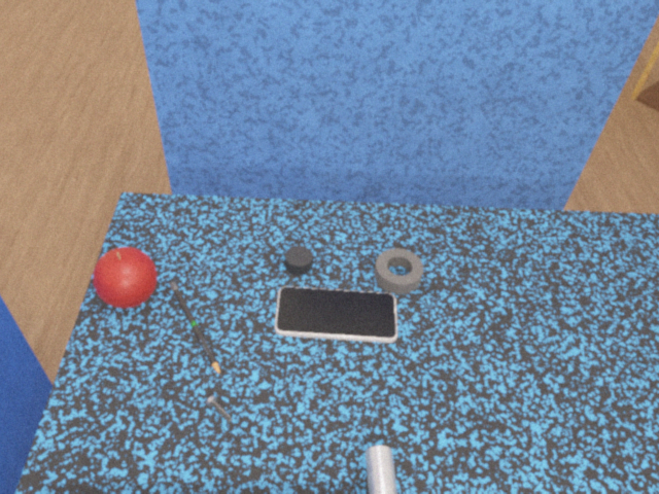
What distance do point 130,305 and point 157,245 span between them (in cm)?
12.0

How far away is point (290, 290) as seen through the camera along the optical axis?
724 millimetres

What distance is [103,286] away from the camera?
0.66 m

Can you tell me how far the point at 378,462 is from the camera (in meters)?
0.57

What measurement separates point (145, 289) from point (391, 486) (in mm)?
344

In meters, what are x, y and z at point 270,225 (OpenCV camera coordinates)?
(-0.082, -0.029, 0.808)

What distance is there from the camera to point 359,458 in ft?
1.96

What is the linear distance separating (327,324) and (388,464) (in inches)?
7.14

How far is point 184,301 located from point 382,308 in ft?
0.79

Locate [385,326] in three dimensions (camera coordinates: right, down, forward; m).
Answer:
(0.066, 0.094, 0.697)

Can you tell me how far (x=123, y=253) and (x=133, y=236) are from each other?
114 mm

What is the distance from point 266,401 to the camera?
63.1 centimetres

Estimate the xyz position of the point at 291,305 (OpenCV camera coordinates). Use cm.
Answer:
(-4.6, 7.0, 70.9)

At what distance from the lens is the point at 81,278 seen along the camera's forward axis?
1.50 m

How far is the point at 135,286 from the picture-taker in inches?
26.05

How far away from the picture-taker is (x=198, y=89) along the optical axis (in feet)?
3.34

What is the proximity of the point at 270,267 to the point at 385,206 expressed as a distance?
199 millimetres

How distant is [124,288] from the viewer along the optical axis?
2.155 ft
